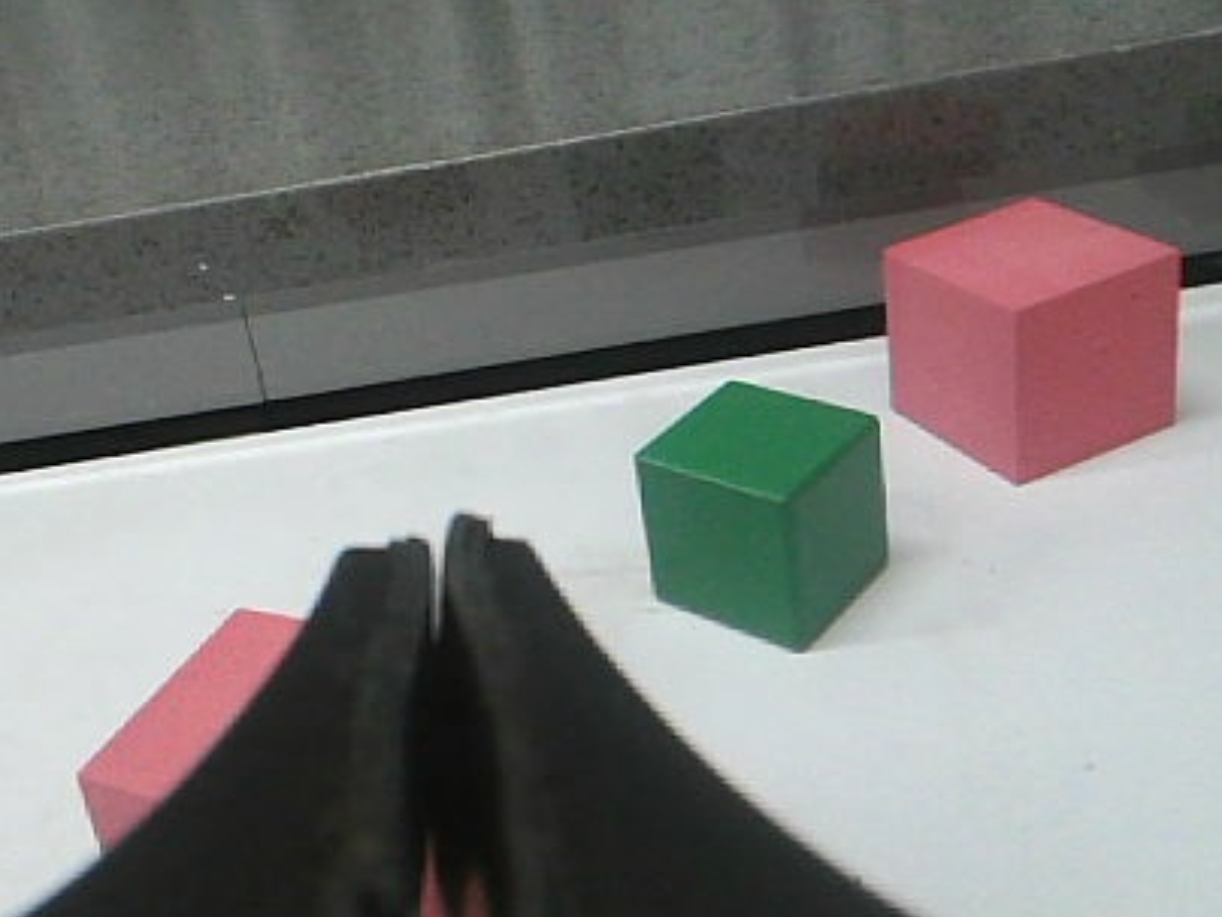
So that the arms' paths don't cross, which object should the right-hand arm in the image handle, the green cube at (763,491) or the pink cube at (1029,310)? The pink cube.
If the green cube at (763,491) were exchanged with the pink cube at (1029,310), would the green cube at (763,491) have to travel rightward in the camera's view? Yes.
